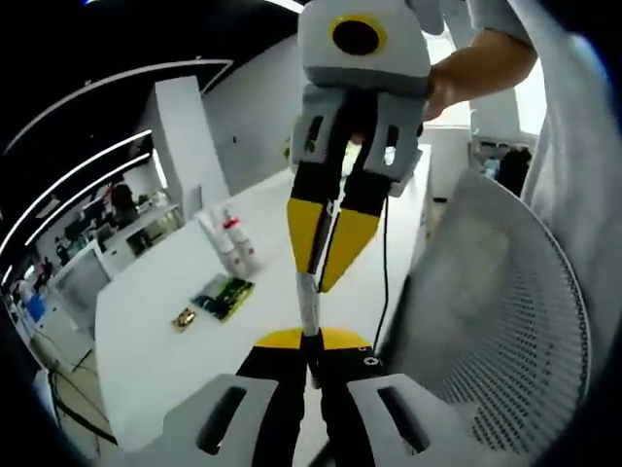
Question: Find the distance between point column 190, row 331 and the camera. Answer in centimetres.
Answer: about 33.6 centimetres

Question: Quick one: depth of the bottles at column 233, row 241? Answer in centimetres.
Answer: about 44.5 centimetres

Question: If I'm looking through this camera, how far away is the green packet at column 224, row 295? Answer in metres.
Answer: about 0.416 metres

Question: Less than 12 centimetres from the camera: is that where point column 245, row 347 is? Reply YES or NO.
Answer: NO

